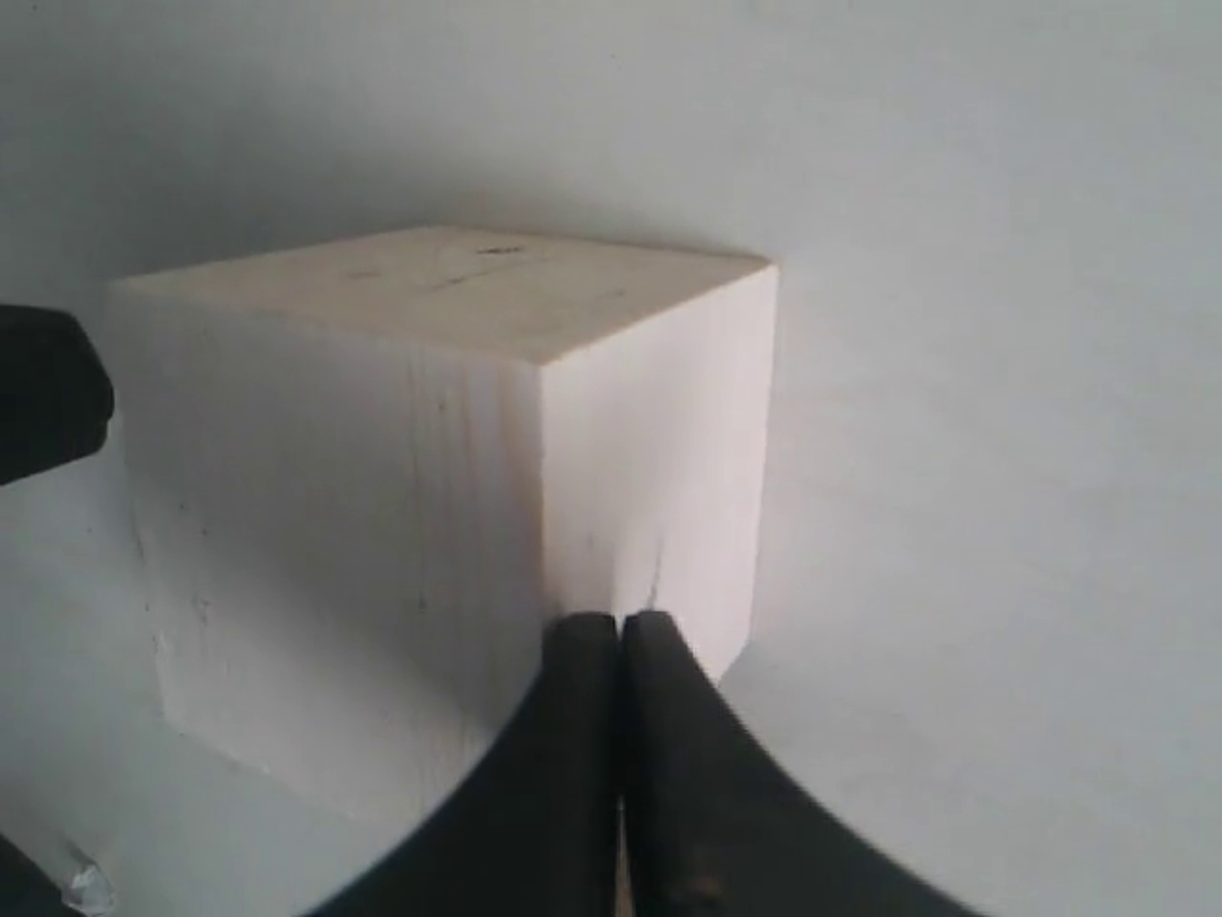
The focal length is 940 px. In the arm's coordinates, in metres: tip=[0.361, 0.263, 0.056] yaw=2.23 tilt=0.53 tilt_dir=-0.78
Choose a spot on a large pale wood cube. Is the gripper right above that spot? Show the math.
Large pale wood cube: at (417, 444)
Going straight down, the gripper lands at: (808, 465)
Gap right in the picture ~ -0.028 m
Gap up in the picture ~ 0.028 m
Picture right, in the arm's axes = (cos(yaw), sin(yaw)) = (cos(2.23), sin(2.23)) = (-0.612, 0.790)
Picture up, in the arm's axes = (-sin(yaw), cos(yaw)) = (-0.790, -0.612)
Move = gap right * picture right + gap up * picture up = -0.028 * (-0.612, 0.790) + 0.028 * (-0.790, -0.612) = (-0.005, -0.039) m
Target = tip + move = (0.361, 0.263) + (-0.005, -0.039) = (0.356, 0.224) m
Distance to move = sqrt((-0.005)**2 + (-0.039)**2) = 0.039 m
Lined up (within 0.02 m)? 0.039 >= 0.02, so no
